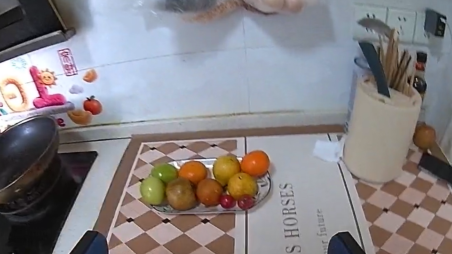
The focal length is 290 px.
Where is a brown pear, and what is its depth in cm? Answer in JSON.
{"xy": [181, 194], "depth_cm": 56.4}
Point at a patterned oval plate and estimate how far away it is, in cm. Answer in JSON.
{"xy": [268, 188], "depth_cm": 59.2}
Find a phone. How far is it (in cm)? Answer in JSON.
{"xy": [445, 171], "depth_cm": 56.7}
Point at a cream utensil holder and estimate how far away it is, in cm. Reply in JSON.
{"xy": [381, 135], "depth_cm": 51.9}
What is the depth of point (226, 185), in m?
0.627
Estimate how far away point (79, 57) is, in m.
0.679
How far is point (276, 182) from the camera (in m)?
0.639
